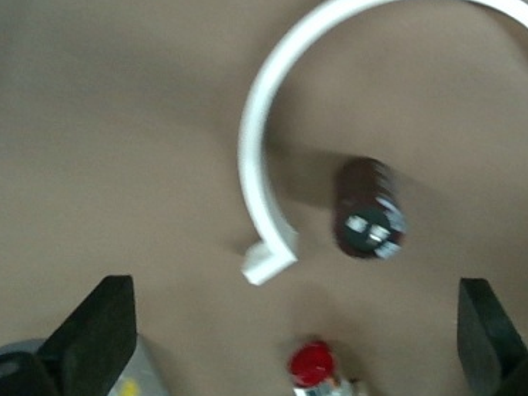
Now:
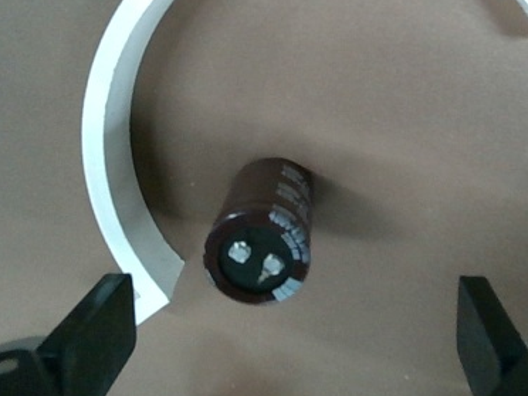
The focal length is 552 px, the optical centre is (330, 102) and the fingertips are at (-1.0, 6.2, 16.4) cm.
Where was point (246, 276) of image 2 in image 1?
[358, 240]
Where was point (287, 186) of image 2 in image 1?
[382, 179]
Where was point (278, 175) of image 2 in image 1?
[373, 171]
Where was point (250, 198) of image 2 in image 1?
[357, 187]
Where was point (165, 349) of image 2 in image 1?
[273, 297]
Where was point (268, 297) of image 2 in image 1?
[372, 254]
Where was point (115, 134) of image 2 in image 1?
[259, 144]
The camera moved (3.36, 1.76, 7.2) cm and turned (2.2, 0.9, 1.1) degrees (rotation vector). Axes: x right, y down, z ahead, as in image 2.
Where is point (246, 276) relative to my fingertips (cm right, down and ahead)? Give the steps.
Match in image 1: (358, 240)
Lens distortion: small
Corrected for the turn = (358, 240) rotated by (-2.2, -0.9, -1.1) degrees = (352, 262)
Disparity in x = 352 − 246 = 106 px
Pixels from centre = 352 − 330 = 22 px
Depth = (focal length × move right − pixels from centre × move ahead) ÷ disparity = (552 × 3.36 − 22 × 7.2) ÷ 106 = (1854.72 − 158.4) ÷ 106 = 1696.32 ÷ 106 = 16.0 cm
Right of the camera = (x − centre x) × depth ÷ focal length = (246 − 330) × 16.0 ÷ 552 = -2.4 cm
Down from the camera = (y − centre y) × depth ÷ focal length = (276 − 102) × 16.0 ÷ 552 = 5.0 cm
From the fingertips = (right, down, depth) − fingertips = (-2.4, 5.0, 16.0) − (-1.0, 6.2, 16.4) = (-1.4, -1.2, -0.4) cm
If I closed now, would that point be between the fingertips? maybe
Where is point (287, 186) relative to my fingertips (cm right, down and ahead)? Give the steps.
Match in image 1: (382, 179)
Lens distortion: small
Corrected for the turn = (382, 179) rotated by (-2.2, -0.9, -1.1) degrees = (375, 200)
Disparity in x = 375 − 287 = 88 px
Pixels from centre = 375 − 330 = 45 px
Depth = (focal length × move right − pixels from centre × move ahead) ÷ disparity = (552 × 3.36 − 45 × 7.2) ÷ 88 = (1854.72 − 324) ÷ 88 = 1530.72 ÷ 88 = 17.4 cm
Right of the camera = (x − centre x) × depth ÷ focal length = (287 − 330) × 17.4 ÷ 552 = -1.4 cm
Down from the camera = (y − centre y) × depth ÷ focal length = (186 − 102) × 17.4 ÷ 552 = 2.6 cm
From the fingertips = (right, down, depth) − fingertips = (-1.4, 2.6, 17.4) − (-1.0, 6.2, 16.4) = (-0.4, -3.6, 1.0) cm
If I closed now, would that point be between the fingertips? no
